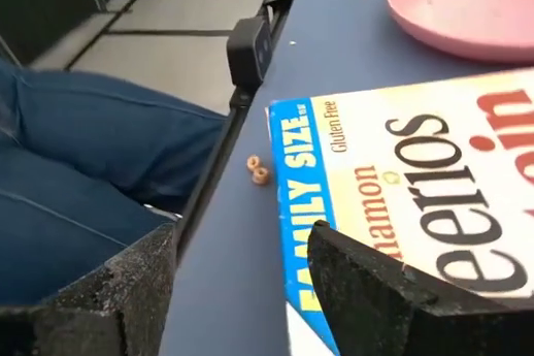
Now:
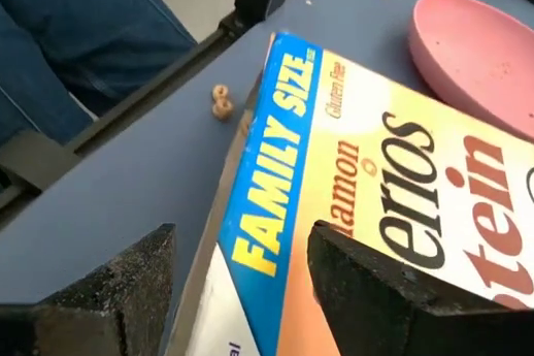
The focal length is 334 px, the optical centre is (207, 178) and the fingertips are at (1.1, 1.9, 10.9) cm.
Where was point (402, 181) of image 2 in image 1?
[428, 174]
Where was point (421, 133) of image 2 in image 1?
[429, 120]
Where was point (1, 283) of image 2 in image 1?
out of view
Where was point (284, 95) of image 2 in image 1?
[293, 156]
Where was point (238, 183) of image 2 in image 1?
[284, 247]
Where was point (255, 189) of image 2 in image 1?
[299, 246]
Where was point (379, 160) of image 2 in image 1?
[398, 166]
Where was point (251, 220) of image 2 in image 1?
[306, 273]
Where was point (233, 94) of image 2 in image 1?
[264, 160]
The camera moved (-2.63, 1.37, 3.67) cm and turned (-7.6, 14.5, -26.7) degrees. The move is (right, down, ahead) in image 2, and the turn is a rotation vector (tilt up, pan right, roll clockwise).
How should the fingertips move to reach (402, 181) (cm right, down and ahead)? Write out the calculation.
Same point in image 1: (428, 174)
Lens distortion: small
Without the rotation = (428, 174) rotated by (7.6, -14.5, 26.7) degrees = (314, 204)
Parallax in x = 314 - 402 = -88 px
Pixels from centre = 314 - 207 = 107 px
Depth = (focal length · move right - pixels from centre · move ahead) / parallax = (334 · (-2.63) - 107 · 3.67) / (-88) = (-878.42 - 392.69) / (-88) = -1271.11 / (-88) = 14.4 cm
Right of the camera = (x - centre x) · depth / focal length = (402 - 207) · 14.4 / 334 = 8.4 cm
Down from the camera = (y - centre y) · depth / focal length = (181 - 178) · 14.4 / 334 = 0.1 cm
From the fingertips = (right, down, depth) - fingertips = (8.4, 0.1, 14.4) - (1.1, 1.9, 10.9) = (7.3, -1.8, 3.5) cm
Between the fingers? no
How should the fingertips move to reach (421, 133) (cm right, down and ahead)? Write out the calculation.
Same point in image 1: (429, 120)
Lens distortion: small
Without the rotation = (429, 120) rotated by (7.6, -14.5, 26.7) degrees = (338, 162)
Parallax in x = 338 - 421 = -83 px
Pixels from centre = 338 - 207 = 131 px
Depth = (focal length · move right - pixels from centre · move ahead) / parallax = (334 · (-2.63) - 131 · 3.67) / (-83) = (-878.42 - 480.77) / (-83) = -1359.19 / (-83) = 16.4 cm
Right of the camera = (x - centre x) · depth / focal length = (421 - 207) · 16.4 / 334 = 10.5 cm
Down from the camera = (y - centre y) · depth / focal length = (133 - 178) · 16.4 / 334 = -2.2 cm
From the fingertips = (right, down, depth) - fingertips = (10.5, -2.2, 16.4) - (1.1, 1.9, 10.9) = (9.4, -4.1, 5.5) cm
Between the fingers? no
